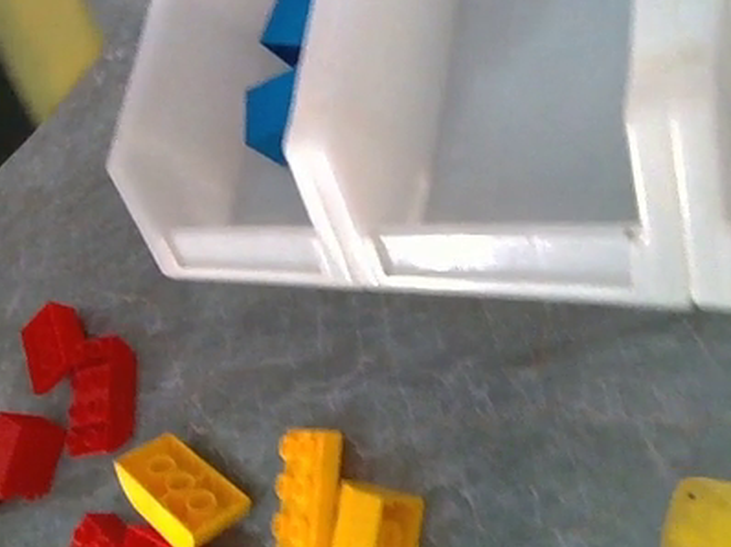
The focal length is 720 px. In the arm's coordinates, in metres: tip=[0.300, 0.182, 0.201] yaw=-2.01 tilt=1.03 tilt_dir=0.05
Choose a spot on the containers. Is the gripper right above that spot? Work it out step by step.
Containers: at (331, 85)
Spot straight below the gripper: (663, 532)
Gap right in the picture ≈ -0.065 m
Gap up in the picture ≈ 0.153 m
Picture right, in the arm's axes = (cos(yaw), sin(yaw)) = (cos(-2.01), sin(-2.01)) = (-0.425, -0.905)
Picture up, in the arm's axes = (-sin(yaw), cos(yaw)) = (0.905, -0.425)
Move = gap right × picture right + gap up × picture up = -0.065 × (-0.425, -0.905) + 0.153 × (0.905, -0.425) = (0.166, -0.006) m
Target = tip + move = (0.300, 0.182) + (0.166, -0.006) = (0.466, 0.176) m
Distance to move = √(0.166² + (-0.006)²) = 0.166 m
Lined up (within 0.02 m)? 0.166 ≥ 0.02, so no
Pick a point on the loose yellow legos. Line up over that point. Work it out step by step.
Loose yellow legos: at (313, 516)
Spot straight below the gripper: (663, 532)
Gap right in the picture ≈ -0.123 m
Gap up in the picture ≈ 0.007 m
Picture right, in the arm's axes = (cos(yaw), sin(yaw)) = (cos(-2.01), sin(-2.01)) = (-0.425, -0.905)
Picture up, in the arm's axes = (-sin(yaw), cos(yaw)) = (0.905, -0.425)
Move = gap right × picture right + gap up × picture up = -0.123 × (-0.425, -0.905) + 0.007 × (0.905, -0.425) = (0.059, 0.108) m
Target = tip + move = (0.300, 0.182) + (0.059, 0.108) = (0.359, 0.290) m
Distance to move = √(0.059² + 0.108²) = 0.123 m
Lined up before moving (within 0.02 m)? 0.123 ≥ 0.02, so no
